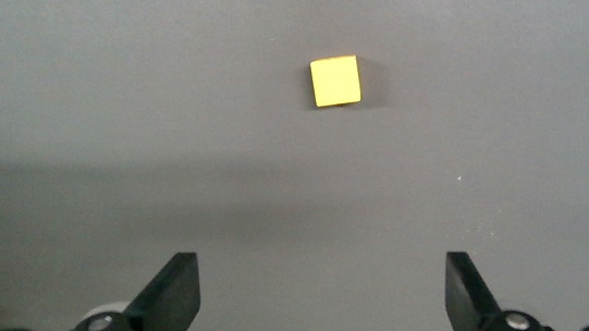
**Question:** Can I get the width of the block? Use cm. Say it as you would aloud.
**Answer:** five centimetres

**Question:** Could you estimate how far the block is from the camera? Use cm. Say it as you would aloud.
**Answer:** forty-six centimetres

